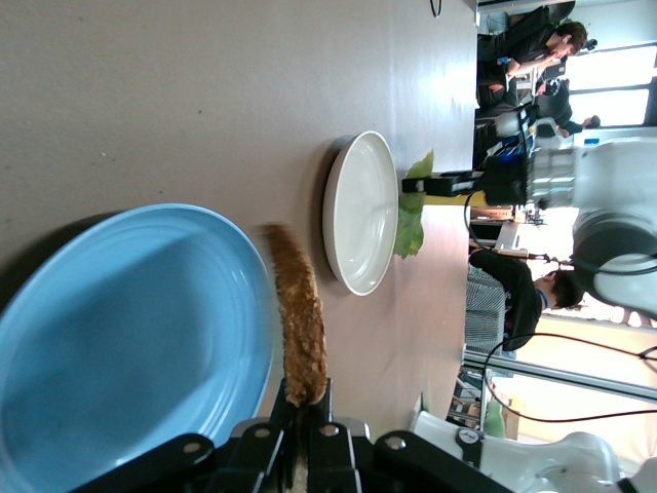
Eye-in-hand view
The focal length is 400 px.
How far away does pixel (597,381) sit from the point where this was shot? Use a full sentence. The depth of pixel (597,381) is 137.3 cm.
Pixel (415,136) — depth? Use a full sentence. From the viewpoint of this photo, pixel (415,136) is 75.5 cm away.
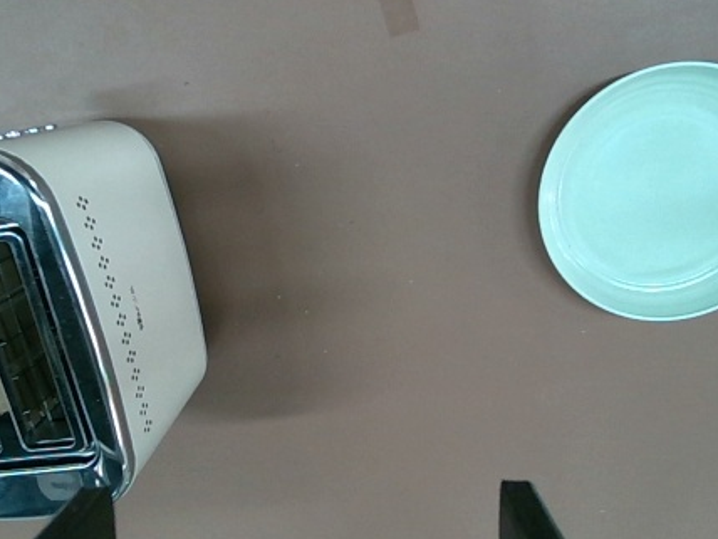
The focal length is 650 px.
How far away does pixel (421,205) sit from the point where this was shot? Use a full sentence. The depth of pixel (421,205) is 53.2 cm.
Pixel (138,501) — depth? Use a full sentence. From the viewpoint of this photo, pixel (138,501) is 65.4 cm away.
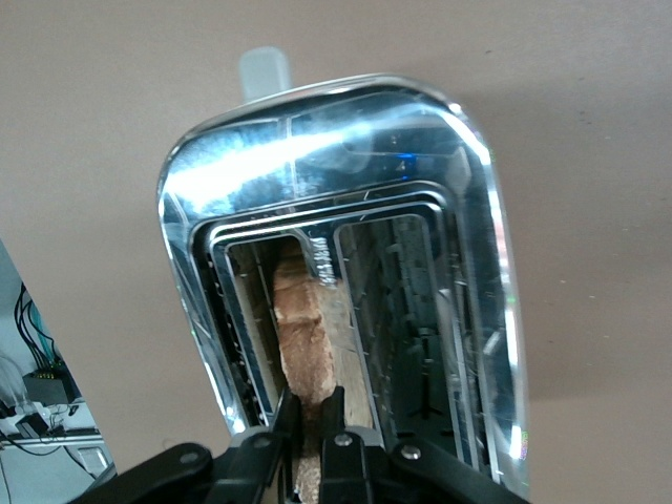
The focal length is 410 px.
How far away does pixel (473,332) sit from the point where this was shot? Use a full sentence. The depth of pixel (473,332) is 17.2 cm.
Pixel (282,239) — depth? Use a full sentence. From the viewpoint of this photo, pixel (282,239) is 18.7 cm away.
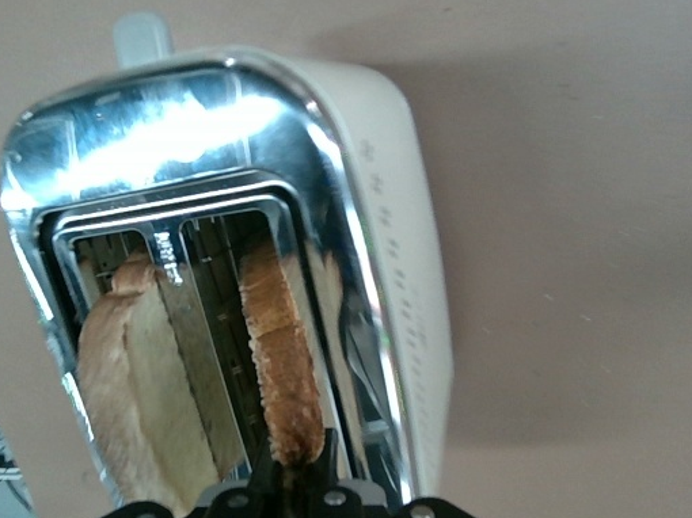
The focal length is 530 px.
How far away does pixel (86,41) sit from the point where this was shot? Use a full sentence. The depth of pixel (86,41) is 37.2 cm.
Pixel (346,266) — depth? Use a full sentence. From the viewpoint of this photo, pixel (346,266) is 18.1 cm away.
